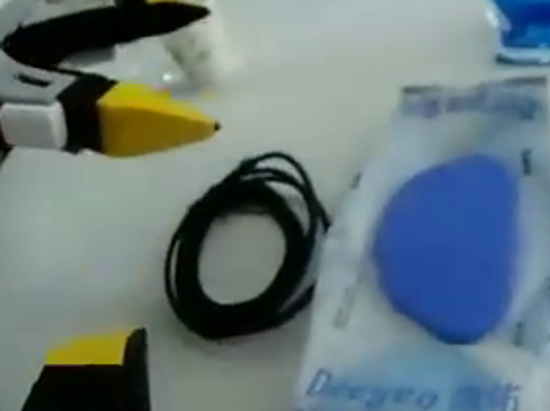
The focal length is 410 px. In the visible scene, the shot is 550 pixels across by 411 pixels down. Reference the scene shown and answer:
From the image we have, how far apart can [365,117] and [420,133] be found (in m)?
0.054

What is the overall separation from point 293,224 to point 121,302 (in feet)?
0.460

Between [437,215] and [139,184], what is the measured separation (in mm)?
254

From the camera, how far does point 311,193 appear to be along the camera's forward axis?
23.0 centimetres

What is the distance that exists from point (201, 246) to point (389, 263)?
5.20 inches

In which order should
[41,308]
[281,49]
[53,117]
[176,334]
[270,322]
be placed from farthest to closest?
[281,49], [41,308], [176,334], [270,322], [53,117]

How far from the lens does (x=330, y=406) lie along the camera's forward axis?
0.509ft

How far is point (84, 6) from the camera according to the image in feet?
0.722

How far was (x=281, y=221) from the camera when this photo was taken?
252 millimetres

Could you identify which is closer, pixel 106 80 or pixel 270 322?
pixel 106 80

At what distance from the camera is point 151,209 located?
12.70 inches

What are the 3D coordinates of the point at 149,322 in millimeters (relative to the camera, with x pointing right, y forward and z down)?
(-85, 256, 77)

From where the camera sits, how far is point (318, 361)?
176 mm

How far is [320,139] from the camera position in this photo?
0.290 m

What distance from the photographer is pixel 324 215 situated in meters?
0.242

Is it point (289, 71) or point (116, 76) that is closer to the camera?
point (289, 71)

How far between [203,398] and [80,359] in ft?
0.446

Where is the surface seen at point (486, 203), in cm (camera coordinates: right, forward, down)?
(10.6, 19.0, 0.1)

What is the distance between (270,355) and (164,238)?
127mm

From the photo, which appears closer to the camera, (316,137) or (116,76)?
(316,137)

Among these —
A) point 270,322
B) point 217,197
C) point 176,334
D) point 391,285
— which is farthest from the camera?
point 217,197

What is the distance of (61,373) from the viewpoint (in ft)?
0.282

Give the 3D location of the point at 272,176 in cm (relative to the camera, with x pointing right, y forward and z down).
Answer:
(-0.2, 26.6, -1.9)
